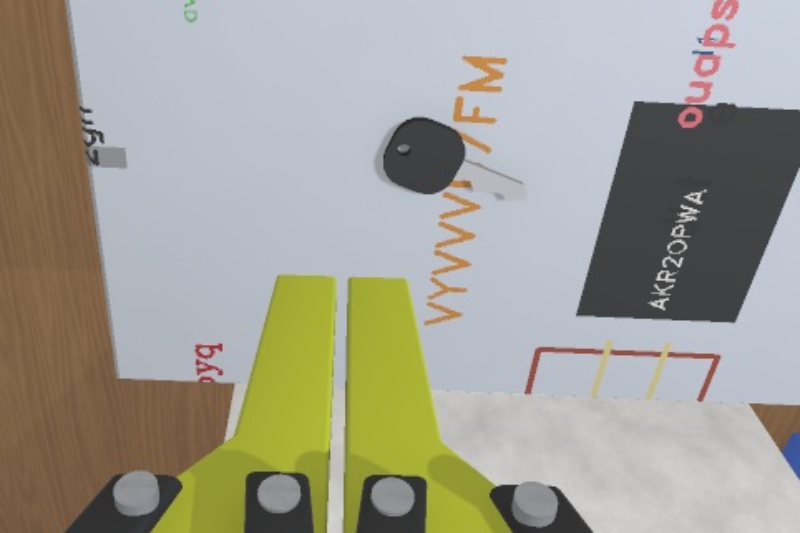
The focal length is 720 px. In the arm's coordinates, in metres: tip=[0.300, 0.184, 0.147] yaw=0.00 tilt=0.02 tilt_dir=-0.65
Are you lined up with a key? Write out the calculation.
Key: at (440, 161)
Going straight down, the gripper lands at: (342, 73)
Gap right in the image ≈ 0.031 m
Gap up in the image ≈ -0.027 m
Image right, in the arm's axes = (cos(yaw), sin(yaw)) = (cos(0.00), sin(0.00)) = (1.000, 0.000)
Image up, in the arm's axes = (-sin(yaw), cos(yaw)) = (0.000, 1.000)
Move = gap right · image right + gap up · image up = 0.031 · (1.000, 0.000) + (-0.027) · (0.000, 1.000) = (0.031, -0.027) m
Target = tip + move = (0.300, 0.184) + (0.031, -0.027) = (0.331, 0.157) m
Length of the move = √(0.031² + (-0.027)²) = 0.041 m
Lined up (within 0.02 m)? 0.041 ≥ 0.02, so no
